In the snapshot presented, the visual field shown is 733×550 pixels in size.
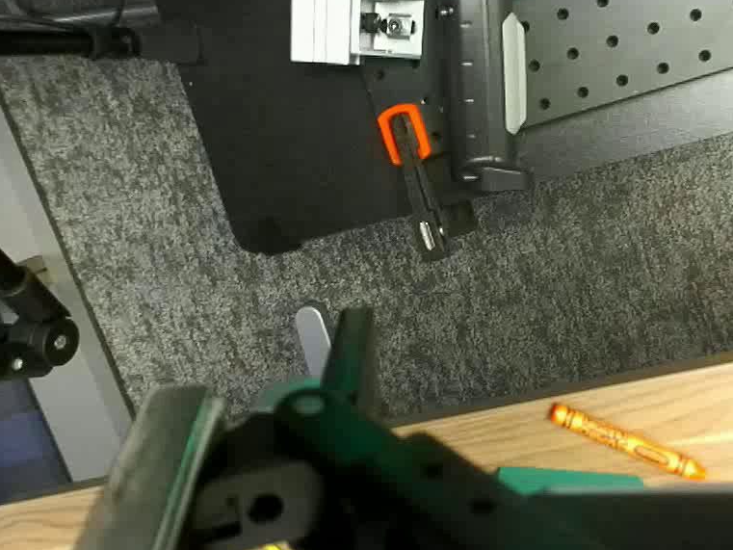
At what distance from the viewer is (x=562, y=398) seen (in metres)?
0.547

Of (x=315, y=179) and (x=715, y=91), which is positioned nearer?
(x=715, y=91)

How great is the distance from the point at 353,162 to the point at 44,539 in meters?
0.541

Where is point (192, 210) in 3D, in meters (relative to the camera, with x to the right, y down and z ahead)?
(-0.419, -0.158, 1.772)

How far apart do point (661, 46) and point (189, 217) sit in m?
1.458

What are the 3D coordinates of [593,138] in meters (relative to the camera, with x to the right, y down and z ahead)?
(0.168, -0.101, 0.506)

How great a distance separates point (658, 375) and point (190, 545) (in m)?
0.496

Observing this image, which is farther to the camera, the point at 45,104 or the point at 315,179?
the point at 45,104

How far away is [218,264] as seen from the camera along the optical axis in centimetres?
177.8

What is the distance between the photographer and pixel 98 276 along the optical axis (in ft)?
6.298

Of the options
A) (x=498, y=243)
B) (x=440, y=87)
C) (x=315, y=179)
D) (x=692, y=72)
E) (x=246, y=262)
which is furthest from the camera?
(x=246, y=262)

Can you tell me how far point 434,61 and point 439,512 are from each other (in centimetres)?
48.0

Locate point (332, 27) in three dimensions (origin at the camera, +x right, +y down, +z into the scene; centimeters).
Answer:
(-2.5, -18.6, 53.4)

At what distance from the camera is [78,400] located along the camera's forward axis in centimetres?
198.4

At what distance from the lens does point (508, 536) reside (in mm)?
80

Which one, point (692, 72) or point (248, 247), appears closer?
point (692, 72)

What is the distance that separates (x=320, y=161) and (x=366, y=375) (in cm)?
47.1

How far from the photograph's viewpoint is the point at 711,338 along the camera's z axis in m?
1.381

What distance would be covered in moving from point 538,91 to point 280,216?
242 millimetres

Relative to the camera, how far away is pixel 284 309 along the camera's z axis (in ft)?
5.704

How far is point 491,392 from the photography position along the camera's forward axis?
1.580 metres

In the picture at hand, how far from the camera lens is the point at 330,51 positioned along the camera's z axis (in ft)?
1.772

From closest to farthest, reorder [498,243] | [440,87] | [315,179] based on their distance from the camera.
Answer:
[440,87]
[315,179]
[498,243]
